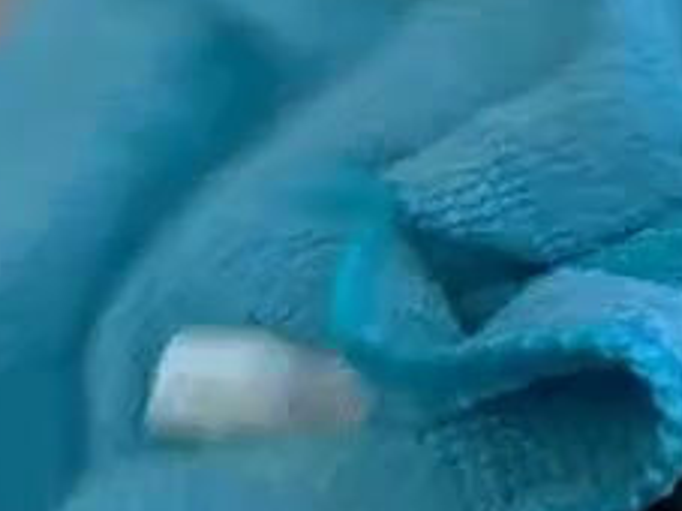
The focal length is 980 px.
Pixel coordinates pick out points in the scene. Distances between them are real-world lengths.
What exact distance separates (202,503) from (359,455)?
0.059 feet

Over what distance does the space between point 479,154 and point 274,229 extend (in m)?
0.030

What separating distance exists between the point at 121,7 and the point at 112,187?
3.1 cm

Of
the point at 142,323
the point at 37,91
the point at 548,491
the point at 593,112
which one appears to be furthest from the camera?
the point at 37,91

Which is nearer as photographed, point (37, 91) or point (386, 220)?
point (386, 220)

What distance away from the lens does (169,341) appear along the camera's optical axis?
137 mm

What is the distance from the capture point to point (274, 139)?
0.464 feet

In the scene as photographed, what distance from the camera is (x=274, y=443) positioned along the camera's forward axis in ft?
0.391

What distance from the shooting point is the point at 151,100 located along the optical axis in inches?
6.23

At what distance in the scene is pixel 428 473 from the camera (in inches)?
3.88

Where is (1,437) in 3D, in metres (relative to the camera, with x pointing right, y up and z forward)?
(-0.048, -0.027, 0.156)

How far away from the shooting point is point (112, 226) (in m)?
0.156

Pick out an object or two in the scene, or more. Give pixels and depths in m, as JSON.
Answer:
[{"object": "small white tag", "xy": [241, 386], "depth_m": 0.126}]

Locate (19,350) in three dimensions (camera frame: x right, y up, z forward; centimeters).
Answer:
(-4.5, -1.4, 15.6)

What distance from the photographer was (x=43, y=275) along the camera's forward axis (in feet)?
0.513

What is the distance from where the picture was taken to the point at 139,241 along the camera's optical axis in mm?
155
